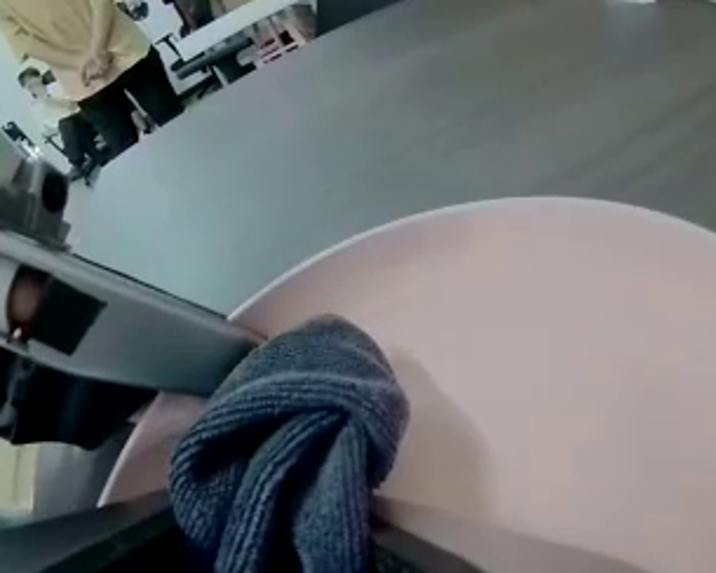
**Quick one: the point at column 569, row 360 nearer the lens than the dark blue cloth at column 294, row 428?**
No.

